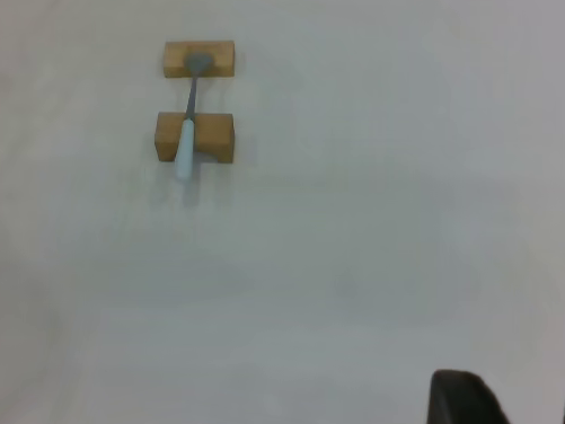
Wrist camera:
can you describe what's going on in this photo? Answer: a pale, mostly empty surface is seen from above, with two brown blocks near the upper left. a utensil that looks like a spoon, with a grey head and a light blue handle, lies across them. a dark part of what's probably the gripper pokes in at the bottom right corner.
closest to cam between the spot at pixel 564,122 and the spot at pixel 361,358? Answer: the spot at pixel 361,358
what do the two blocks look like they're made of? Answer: they look like they're made of wood.
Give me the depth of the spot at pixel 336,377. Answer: 46.8 cm
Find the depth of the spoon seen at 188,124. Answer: 53.1 cm
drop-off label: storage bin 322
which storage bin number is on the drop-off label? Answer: the label says storage bin 322.
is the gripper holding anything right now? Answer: it doesn't look like it's holding or touching anything in view.
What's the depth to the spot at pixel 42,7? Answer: 64.6 cm
